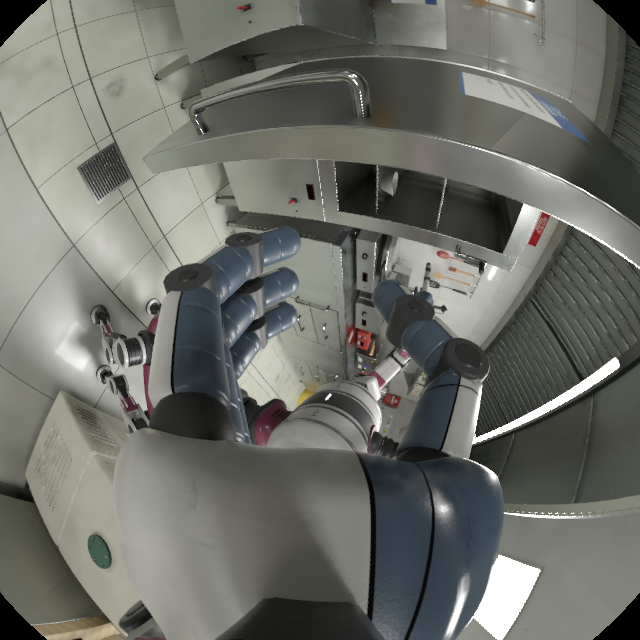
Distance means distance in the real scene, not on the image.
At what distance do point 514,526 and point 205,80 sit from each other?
12.660ft

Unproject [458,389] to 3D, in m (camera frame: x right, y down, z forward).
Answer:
(0.046, 0.023, 0.073)

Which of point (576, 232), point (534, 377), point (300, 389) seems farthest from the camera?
point (300, 389)

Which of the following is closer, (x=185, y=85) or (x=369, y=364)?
(x=185, y=85)

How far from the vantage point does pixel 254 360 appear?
227.9 cm

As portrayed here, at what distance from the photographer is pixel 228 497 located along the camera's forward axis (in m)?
0.026

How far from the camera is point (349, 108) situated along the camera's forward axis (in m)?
0.193

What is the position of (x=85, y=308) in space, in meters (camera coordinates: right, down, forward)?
(-1.026, -0.050, 0.772)

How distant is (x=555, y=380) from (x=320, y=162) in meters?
2.026

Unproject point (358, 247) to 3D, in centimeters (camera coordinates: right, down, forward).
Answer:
(20.4, -38.4, 129.6)

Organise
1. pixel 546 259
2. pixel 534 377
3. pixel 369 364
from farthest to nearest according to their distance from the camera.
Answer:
pixel 369 364 > pixel 534 377 > pixel 546 259

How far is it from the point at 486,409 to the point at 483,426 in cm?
27.1

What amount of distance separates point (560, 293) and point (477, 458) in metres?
2.173

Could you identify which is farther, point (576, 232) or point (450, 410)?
point (576, 232)

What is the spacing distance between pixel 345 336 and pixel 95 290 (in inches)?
60.39

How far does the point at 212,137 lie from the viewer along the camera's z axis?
228 mm

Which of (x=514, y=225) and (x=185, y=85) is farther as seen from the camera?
(x=185, y=85)

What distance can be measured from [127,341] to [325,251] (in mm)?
939

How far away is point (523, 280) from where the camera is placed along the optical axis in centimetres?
141.8

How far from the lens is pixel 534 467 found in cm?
116.1

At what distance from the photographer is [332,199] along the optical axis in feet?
3.156

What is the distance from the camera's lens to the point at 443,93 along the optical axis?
0.201m

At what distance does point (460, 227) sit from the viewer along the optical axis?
0.874 meters
